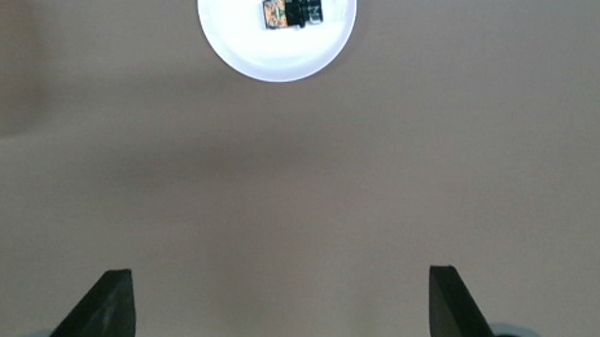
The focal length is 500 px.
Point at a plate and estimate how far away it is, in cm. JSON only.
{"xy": [276, 55], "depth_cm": 60.5}
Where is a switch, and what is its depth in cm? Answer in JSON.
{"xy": [293, 11], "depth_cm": 57.2}
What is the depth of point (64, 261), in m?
0.670
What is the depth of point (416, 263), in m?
0.655
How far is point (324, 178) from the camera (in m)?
0.635
